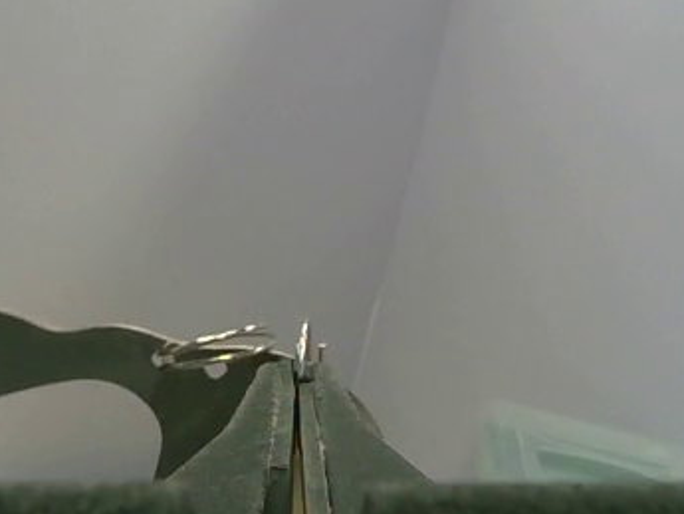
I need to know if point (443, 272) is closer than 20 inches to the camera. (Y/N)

N.

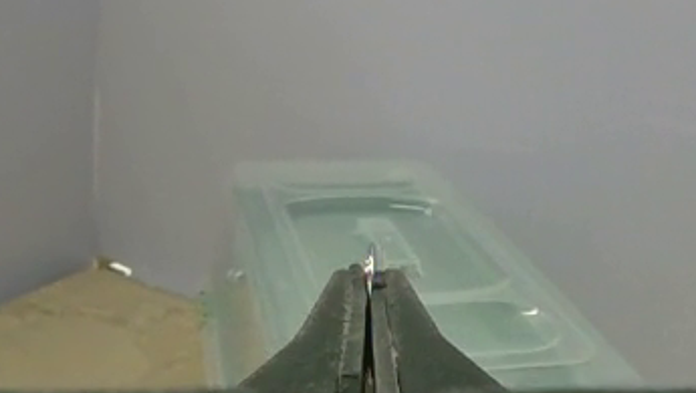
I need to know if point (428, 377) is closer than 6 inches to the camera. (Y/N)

Y.

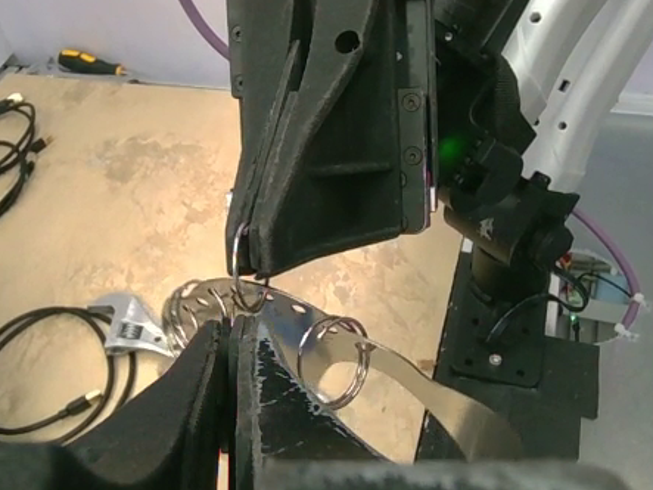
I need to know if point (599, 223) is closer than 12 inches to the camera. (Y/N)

N.

